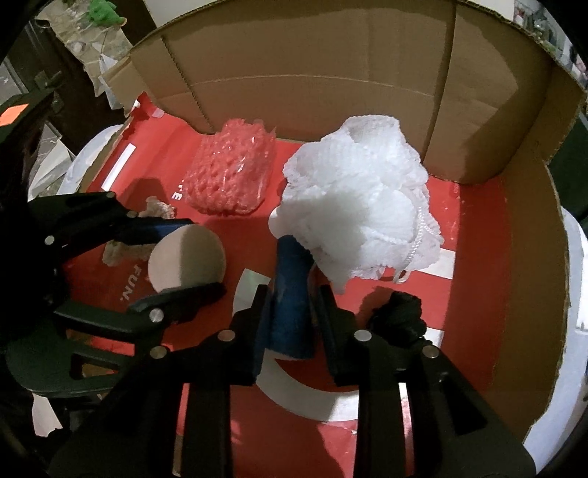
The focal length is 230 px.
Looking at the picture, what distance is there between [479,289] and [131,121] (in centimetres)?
33.9

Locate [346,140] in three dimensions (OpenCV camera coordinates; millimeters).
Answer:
(26, -45, 99)

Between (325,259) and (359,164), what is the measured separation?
49 millimetres

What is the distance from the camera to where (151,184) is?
0.651ft

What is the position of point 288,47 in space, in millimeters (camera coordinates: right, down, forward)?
(-2, -120, 109)

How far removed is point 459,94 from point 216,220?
0.193m

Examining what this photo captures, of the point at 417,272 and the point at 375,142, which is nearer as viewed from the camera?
the point at 375,142

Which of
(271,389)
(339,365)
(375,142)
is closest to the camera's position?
(339,365)

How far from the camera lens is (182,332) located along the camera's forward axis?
0.137 m

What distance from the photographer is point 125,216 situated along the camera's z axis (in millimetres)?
121

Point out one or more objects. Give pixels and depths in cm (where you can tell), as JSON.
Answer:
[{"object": "pink foam net", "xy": [231, 173]}, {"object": "pale knit scrap", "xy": [158, 209], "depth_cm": 16.1}, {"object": "blue roll", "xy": [289, 291], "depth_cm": 12.2}, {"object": "white mesh puff", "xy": [364, 213]}]

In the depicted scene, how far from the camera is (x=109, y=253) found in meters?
0.135

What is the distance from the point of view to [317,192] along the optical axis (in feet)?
0.336

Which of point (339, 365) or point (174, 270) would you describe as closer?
point (339, 365)

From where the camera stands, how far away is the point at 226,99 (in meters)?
0.170

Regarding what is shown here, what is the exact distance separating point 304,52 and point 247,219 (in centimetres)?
12.5

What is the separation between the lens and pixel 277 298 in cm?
12.1

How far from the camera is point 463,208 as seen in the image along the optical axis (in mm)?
137
